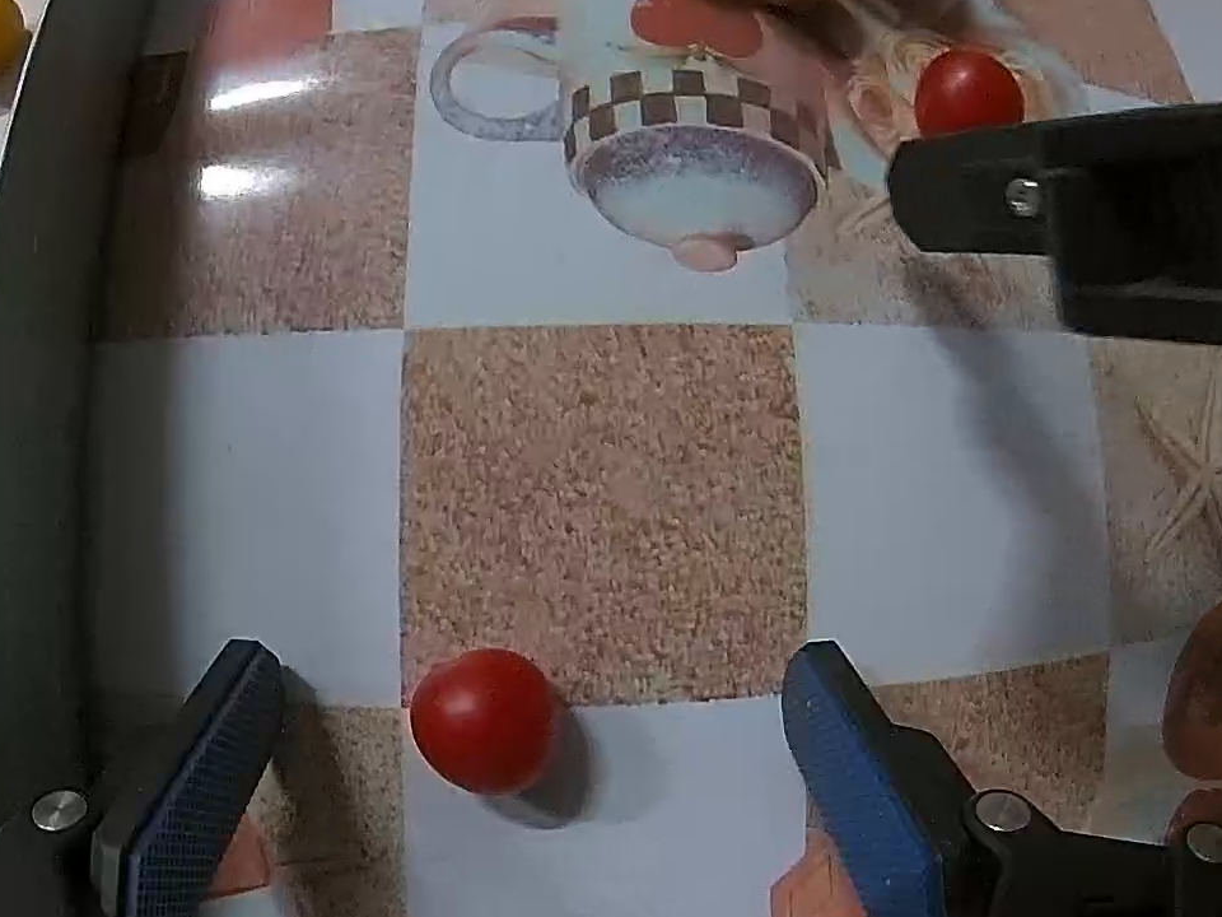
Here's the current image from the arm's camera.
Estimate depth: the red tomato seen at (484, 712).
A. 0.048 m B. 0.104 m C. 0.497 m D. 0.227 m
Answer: B
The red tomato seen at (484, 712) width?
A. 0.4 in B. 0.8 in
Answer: B
